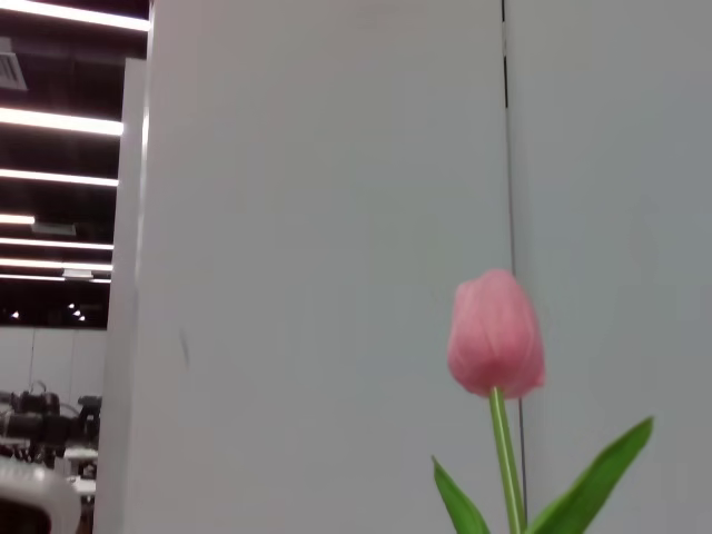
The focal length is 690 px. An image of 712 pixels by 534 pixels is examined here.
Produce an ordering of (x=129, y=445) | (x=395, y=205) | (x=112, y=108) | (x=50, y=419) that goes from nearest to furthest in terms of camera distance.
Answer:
(x=129, y=445), (x=395, y=205), (x=50, y=419), (x=112, y=108)

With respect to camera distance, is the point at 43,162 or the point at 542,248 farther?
the point at 43,162

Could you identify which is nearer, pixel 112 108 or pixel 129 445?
pixel 129 445

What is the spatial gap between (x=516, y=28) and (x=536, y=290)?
30.5 cm

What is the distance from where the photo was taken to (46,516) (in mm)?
278

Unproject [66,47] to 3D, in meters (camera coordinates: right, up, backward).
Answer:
(-1.656, 1.304, -4.255)

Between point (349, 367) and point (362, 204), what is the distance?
16.4cm

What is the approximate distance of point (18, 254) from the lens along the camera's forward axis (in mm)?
5523

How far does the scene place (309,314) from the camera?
0.658 meters

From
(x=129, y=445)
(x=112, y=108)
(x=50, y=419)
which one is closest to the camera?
(x=129, y=445)

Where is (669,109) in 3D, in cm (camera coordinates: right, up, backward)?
(38.3, 17.5, -80.6)

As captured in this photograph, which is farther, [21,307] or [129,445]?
[21,307]

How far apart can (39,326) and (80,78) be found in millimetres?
2337

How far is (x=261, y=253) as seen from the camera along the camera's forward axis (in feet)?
2.145

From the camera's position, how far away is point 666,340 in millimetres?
741

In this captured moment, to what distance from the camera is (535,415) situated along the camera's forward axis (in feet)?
2.331

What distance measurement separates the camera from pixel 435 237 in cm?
71.6

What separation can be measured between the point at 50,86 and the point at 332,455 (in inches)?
179.81

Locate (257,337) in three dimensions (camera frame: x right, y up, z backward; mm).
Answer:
(-74, -71, -638)

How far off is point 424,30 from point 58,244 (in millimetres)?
5397

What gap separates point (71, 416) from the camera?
1.482m

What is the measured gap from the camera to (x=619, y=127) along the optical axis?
789 millimetres

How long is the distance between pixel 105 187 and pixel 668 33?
17.918 feet
